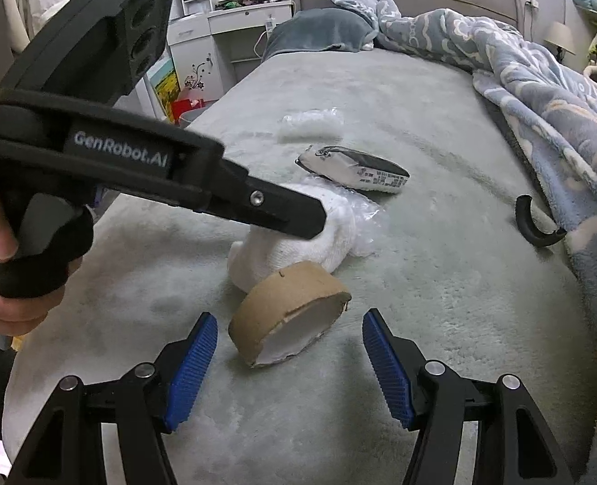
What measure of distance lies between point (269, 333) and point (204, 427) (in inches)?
2.47

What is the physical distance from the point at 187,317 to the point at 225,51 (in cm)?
187.2

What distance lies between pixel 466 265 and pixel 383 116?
0.247 meters

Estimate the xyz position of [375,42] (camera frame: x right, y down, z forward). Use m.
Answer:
(0.304, -0.765, 0.845)

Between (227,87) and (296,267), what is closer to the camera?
(296,267)

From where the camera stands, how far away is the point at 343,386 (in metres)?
0.115

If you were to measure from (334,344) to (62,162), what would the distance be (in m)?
0.131

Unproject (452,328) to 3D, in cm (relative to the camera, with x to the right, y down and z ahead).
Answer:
(8.2, 4.6, 12.8)

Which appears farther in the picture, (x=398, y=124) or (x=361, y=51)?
(x=361, y=51)

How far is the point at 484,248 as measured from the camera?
6.41 inches

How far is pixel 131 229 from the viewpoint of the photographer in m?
0.203

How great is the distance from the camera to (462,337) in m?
0.123

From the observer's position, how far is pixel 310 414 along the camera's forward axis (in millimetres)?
106

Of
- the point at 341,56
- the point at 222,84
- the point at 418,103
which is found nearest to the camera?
the point at 418,103

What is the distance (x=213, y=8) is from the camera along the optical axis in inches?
49.83

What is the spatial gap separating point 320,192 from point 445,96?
0.428m

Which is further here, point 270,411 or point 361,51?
point 361,51

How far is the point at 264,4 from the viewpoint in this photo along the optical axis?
1.110 meters

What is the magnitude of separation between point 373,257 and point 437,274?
0.041m

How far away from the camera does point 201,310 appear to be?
147mm

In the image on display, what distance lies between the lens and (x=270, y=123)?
327 millimetres

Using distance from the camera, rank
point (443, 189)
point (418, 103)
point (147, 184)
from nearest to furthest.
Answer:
point (147, 184)
point (443, 189)
point (418, 103)

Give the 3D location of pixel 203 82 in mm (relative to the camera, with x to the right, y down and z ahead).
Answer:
(-587, -1003, 1471)
